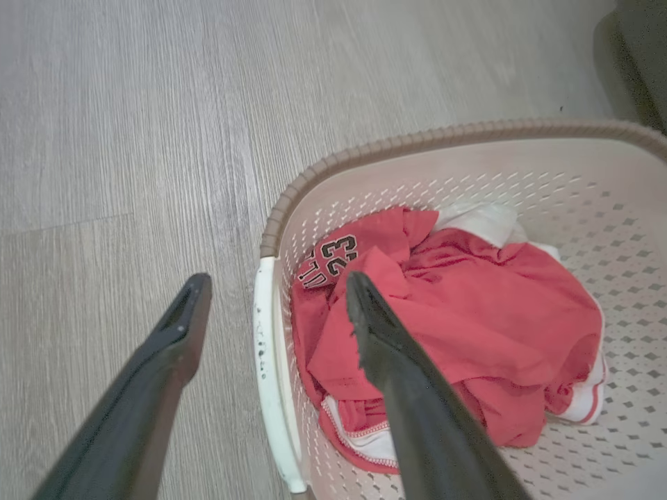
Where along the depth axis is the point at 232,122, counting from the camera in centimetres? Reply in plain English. Its depth is about 36.3 cm.
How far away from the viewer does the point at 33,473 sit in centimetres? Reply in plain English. Estimated at 26.9 cm.
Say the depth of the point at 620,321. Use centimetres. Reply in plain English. Depth: 29.0 cm.
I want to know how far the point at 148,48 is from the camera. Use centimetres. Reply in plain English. The depth is 36.5 cm.
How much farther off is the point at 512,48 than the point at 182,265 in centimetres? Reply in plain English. The point at 512,48 is 10.8 cm farther back.
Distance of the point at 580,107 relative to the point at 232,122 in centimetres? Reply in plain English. The distance is about 41.7 cm.
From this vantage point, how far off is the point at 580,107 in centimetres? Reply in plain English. I'd say 43.1 cm.
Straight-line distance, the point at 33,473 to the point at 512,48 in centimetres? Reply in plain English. ~69.2 cm
